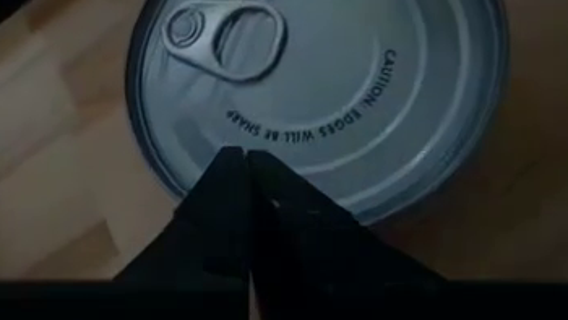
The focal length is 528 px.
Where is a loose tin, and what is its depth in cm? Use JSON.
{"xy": [320, 49], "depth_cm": 11.3}
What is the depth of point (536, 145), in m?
0.119
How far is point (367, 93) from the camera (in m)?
0.107
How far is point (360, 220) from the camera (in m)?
0.102
